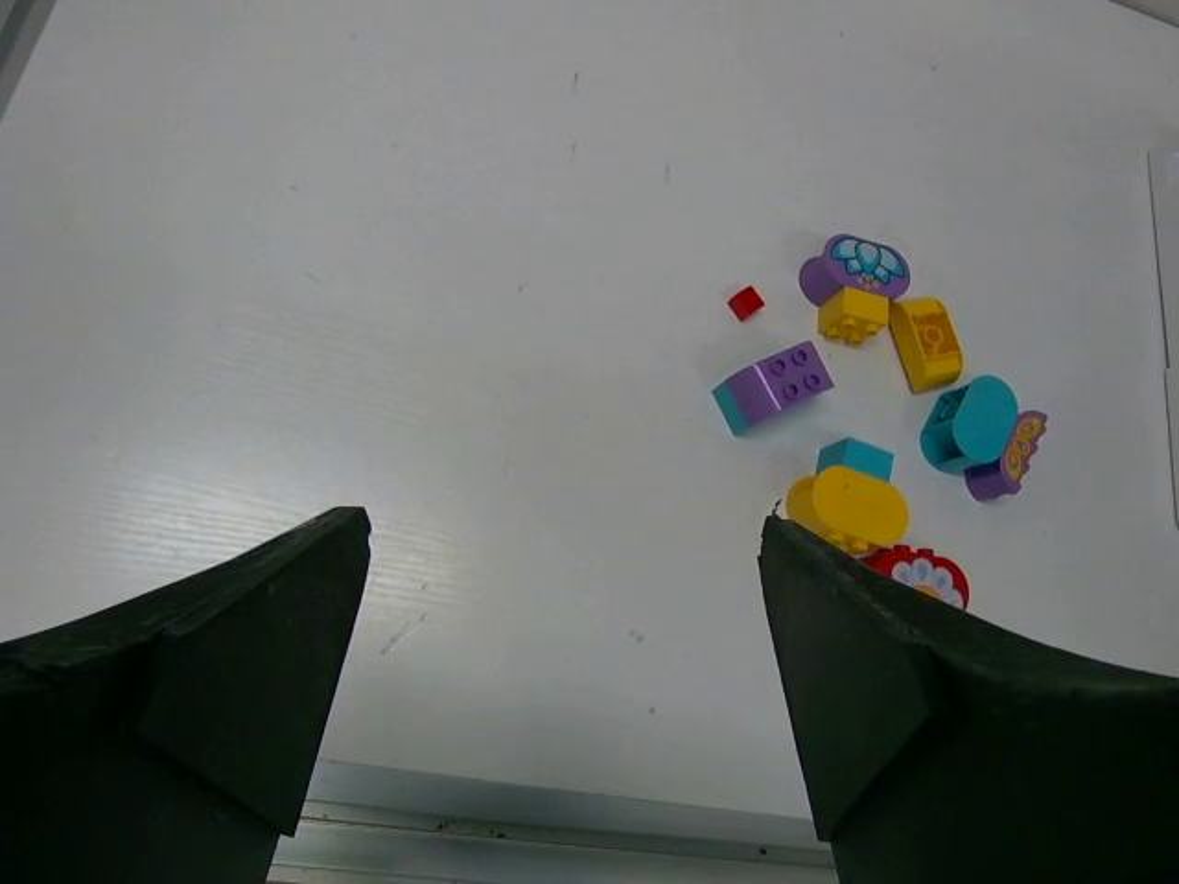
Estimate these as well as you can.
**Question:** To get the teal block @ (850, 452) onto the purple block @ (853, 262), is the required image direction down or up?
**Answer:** up

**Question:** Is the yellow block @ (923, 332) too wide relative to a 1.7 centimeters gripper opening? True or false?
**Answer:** true

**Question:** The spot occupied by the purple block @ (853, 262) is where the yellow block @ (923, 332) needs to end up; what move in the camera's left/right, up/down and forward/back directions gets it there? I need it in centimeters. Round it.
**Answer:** left 5 centimeters, up 4 centimeters, back 1 centimeter

